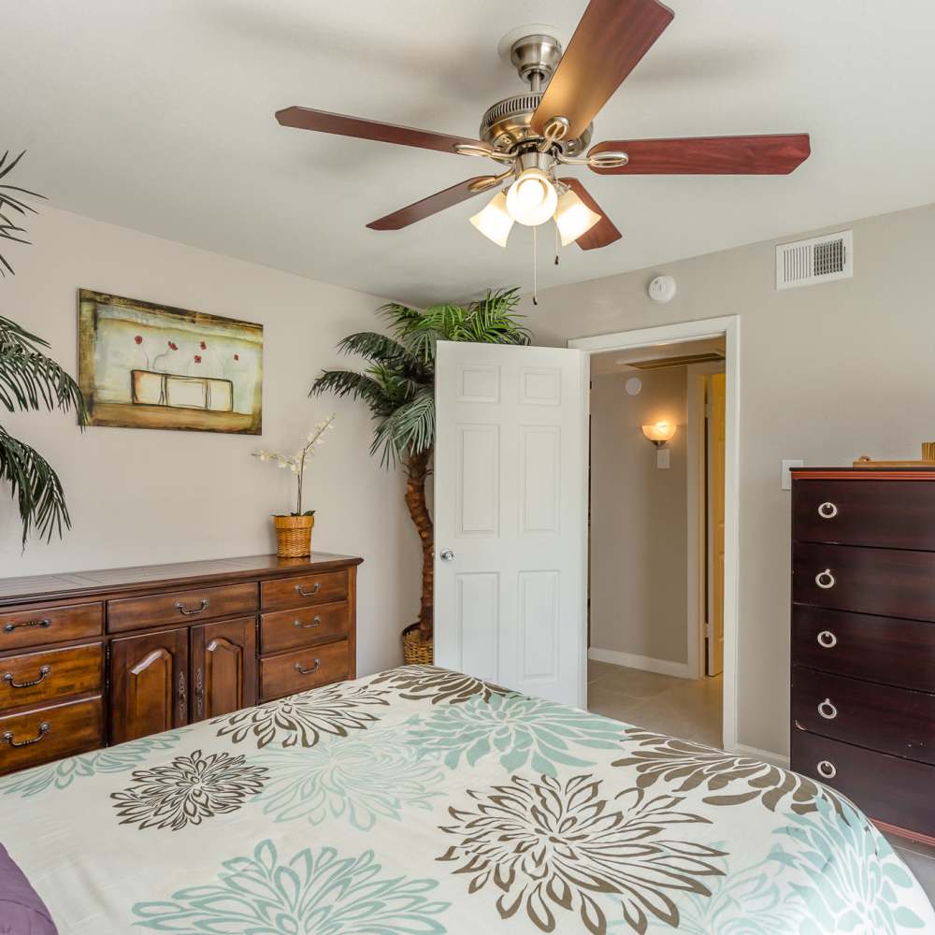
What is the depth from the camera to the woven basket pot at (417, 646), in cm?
406.2
